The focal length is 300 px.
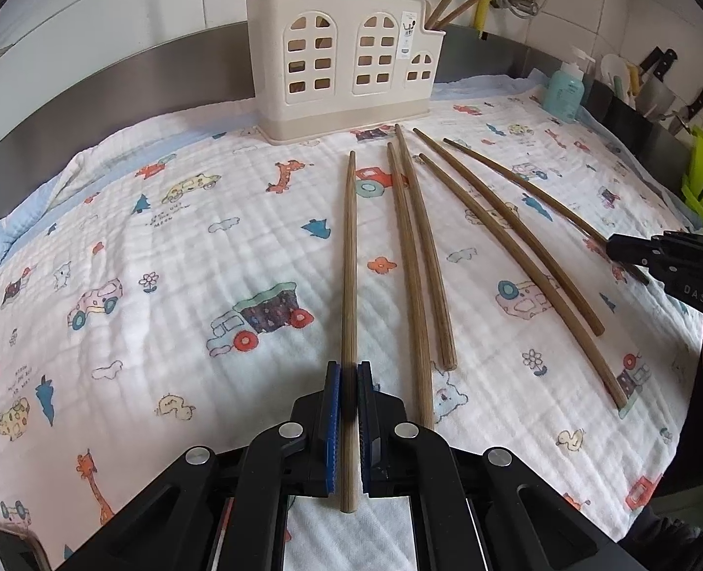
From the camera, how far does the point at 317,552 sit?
82 millimetres

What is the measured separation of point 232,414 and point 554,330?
0.173m

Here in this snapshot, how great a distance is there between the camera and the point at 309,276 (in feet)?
0.520

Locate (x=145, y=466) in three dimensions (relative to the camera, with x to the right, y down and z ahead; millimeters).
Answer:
(-92, 80, 93)

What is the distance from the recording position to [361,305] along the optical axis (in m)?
0.150

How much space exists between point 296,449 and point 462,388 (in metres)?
0.088

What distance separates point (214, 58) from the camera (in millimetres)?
235

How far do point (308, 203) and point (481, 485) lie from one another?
0.181 meters

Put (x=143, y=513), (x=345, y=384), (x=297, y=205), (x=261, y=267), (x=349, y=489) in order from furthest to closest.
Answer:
1. (x=297, y=205)
2. (x=261, y=267)
3. (x=345, y=384)
4. (x=349, y=489)
5. (x=143, y=513)

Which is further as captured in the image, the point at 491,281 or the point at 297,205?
the point at 297,205

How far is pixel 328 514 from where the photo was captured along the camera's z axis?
0.092m

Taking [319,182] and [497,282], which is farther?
[319,182]

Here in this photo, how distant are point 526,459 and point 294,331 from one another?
0.415ft

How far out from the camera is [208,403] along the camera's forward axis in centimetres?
11.5

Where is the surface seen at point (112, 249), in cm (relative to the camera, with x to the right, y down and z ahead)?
(-17.0, -2.7, 16.5)

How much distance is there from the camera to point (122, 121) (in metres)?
0.223

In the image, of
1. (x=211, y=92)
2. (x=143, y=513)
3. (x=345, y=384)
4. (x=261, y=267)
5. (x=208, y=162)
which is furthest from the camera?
(x=211, y=92)

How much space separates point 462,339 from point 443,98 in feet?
1.183

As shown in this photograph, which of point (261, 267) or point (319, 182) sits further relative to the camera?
point (319, 182)

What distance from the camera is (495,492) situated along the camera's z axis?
49mm

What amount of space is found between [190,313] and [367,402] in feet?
0.347

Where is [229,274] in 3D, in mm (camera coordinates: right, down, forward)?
(-67, -6, 157)

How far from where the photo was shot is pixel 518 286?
0.161m
